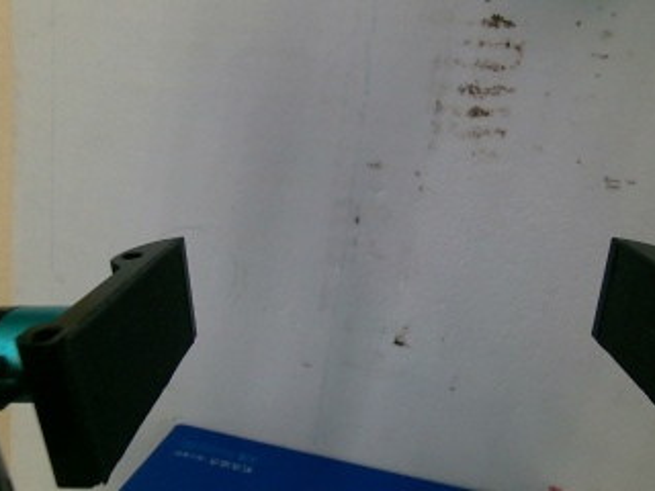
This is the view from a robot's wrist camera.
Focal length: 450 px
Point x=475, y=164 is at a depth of 23.4 cm.
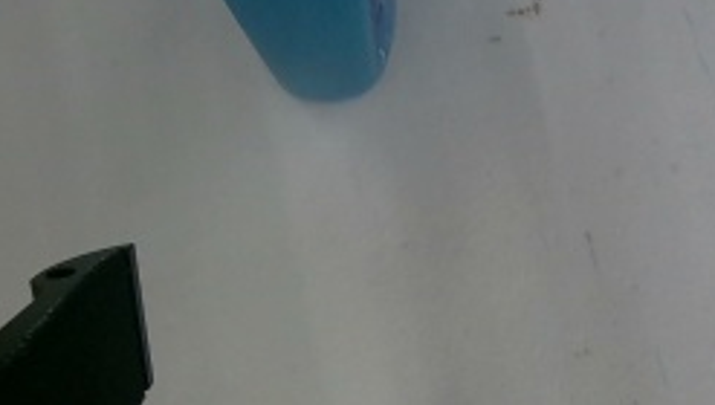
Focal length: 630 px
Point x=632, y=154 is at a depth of 24.1 cm.
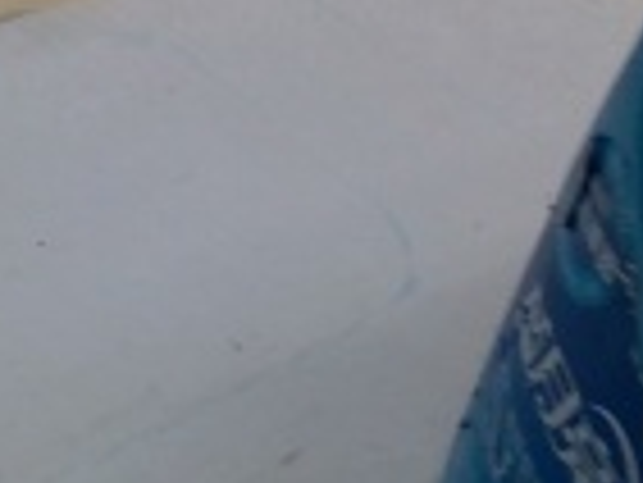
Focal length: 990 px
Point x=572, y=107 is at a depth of 39.5 cm.
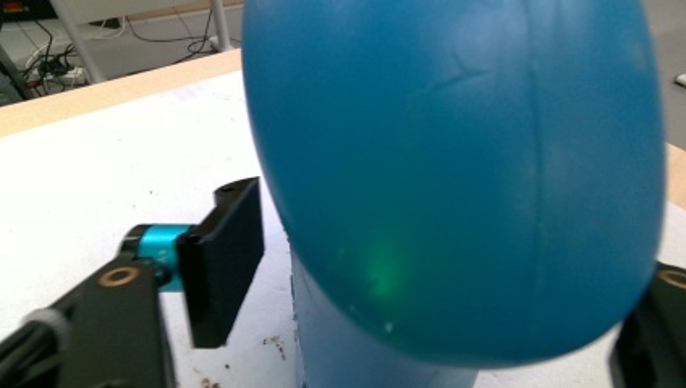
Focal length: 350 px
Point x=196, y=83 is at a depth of 34.1 cm.
